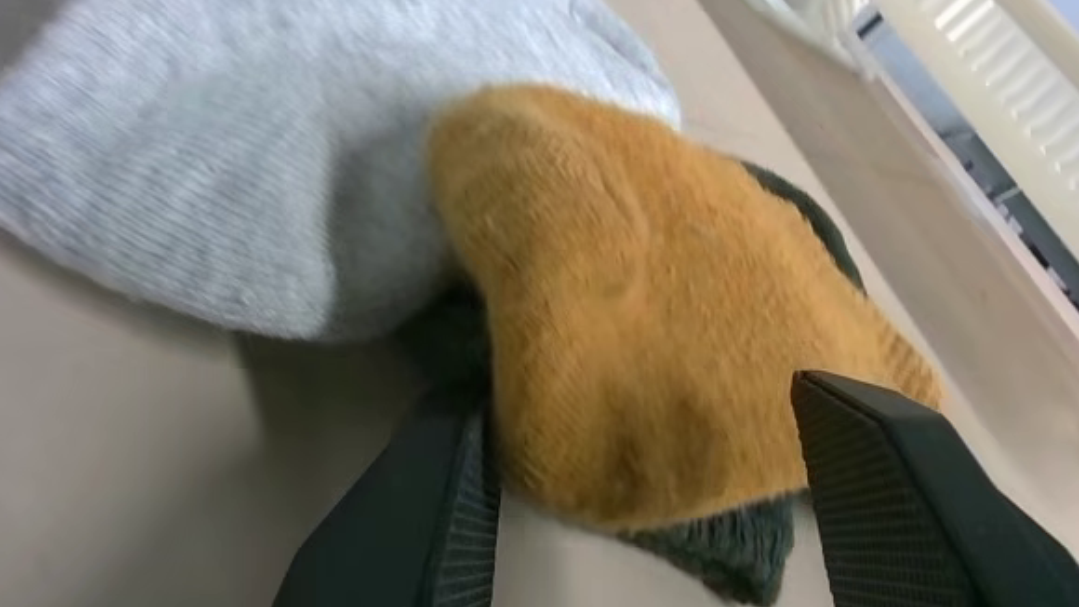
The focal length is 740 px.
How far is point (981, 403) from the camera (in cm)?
29.5
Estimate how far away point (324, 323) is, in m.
0.094
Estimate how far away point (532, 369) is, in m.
0.087
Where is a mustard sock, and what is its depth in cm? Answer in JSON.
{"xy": [639, 339], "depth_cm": 10.2}
